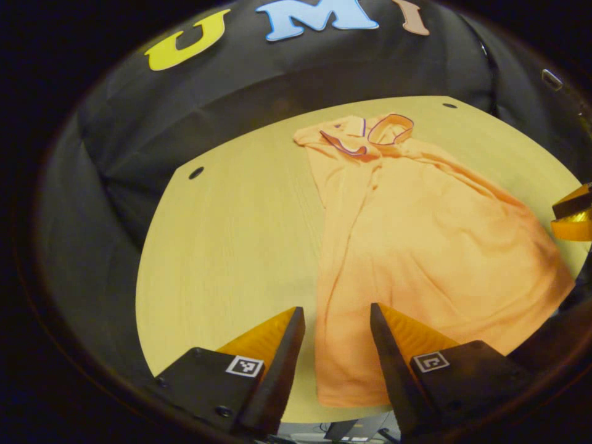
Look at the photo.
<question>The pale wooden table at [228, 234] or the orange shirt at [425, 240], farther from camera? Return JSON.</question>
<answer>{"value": "pale wooden table"}</answer>
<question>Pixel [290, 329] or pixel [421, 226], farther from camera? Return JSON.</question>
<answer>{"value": "pixel [421, 226]"}</answer>
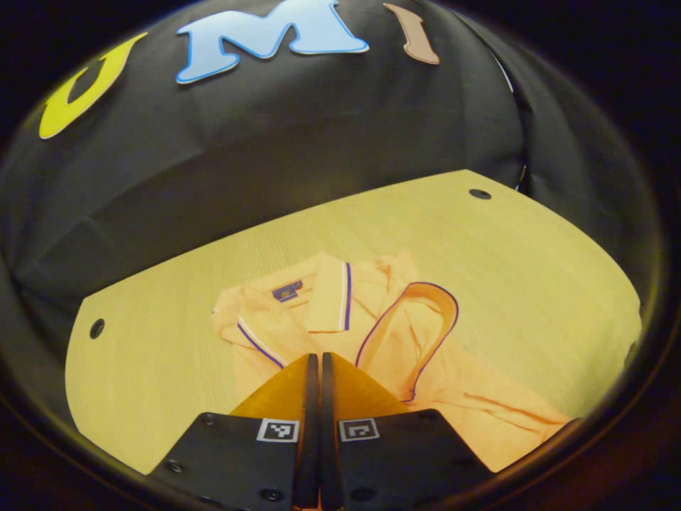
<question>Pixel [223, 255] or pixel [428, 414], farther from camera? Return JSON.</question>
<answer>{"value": "pixel [223, 255]"}</answer>
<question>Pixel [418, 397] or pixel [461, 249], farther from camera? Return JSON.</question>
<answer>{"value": "pixel [461, 249]"}</answer>
